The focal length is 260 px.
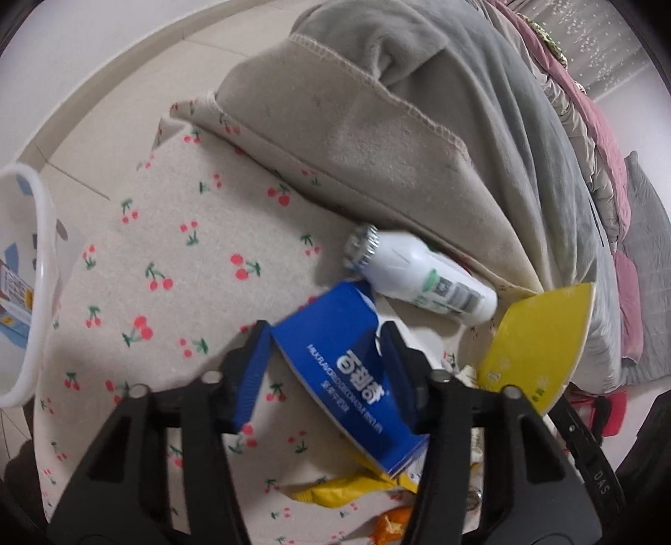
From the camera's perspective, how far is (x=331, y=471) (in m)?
0.115

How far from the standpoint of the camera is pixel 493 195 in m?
0.119

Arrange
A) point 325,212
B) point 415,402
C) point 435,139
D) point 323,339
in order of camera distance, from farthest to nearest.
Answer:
point 325,212 → point 323,339 → point 435,139 → point 415,402

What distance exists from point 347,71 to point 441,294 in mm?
118

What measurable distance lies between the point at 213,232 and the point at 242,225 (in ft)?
0.052

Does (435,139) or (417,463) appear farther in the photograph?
(417,463)

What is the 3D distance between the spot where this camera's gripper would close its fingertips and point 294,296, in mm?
24

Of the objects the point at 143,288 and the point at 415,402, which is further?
the point at 143,288

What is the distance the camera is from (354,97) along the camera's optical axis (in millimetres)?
89

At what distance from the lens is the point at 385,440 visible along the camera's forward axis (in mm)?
94

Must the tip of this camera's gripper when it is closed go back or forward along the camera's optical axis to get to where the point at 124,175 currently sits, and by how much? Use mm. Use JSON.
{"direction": "forward", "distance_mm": 247}

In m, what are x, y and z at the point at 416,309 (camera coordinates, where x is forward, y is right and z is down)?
(0.162, 0.060, 0.029)

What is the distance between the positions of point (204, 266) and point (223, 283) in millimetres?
13

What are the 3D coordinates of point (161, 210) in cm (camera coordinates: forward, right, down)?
(11.4, -8.6, -2.9)

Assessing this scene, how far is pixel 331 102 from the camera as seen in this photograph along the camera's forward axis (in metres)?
0.093

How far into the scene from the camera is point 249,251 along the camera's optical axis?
130 mm

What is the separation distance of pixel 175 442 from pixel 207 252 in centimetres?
10.1

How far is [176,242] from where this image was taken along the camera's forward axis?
0.378ft

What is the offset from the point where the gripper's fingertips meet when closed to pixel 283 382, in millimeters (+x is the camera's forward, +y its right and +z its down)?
(-10, -21, 25)

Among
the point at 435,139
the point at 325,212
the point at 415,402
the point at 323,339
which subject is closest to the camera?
the point at 415,402

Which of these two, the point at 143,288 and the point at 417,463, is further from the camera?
the point at 417,463

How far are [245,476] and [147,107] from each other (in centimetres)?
70.1

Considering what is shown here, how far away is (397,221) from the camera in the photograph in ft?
0.435

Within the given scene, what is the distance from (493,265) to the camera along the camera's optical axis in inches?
5.41

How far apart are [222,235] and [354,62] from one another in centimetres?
10.3

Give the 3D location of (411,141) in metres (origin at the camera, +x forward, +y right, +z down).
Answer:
(0.100, 0.038, -0.054)

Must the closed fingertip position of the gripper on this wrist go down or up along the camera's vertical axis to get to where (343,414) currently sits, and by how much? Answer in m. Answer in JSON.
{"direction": "down", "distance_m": 0.032}
